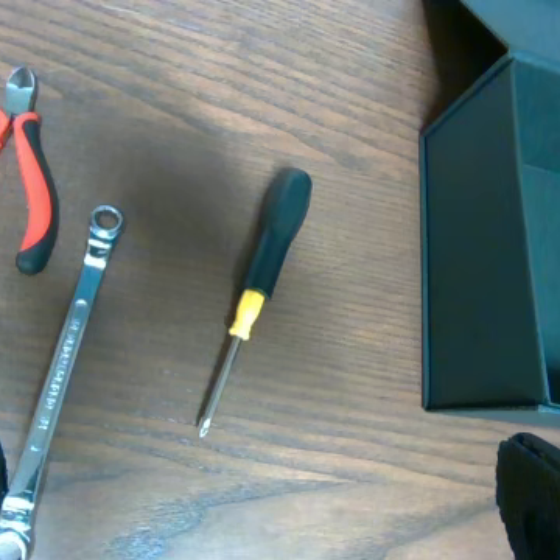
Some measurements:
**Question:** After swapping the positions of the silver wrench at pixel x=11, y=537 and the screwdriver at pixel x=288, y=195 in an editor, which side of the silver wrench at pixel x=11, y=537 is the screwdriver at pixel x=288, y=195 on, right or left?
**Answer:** left

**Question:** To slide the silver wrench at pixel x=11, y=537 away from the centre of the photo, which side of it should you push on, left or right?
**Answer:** right

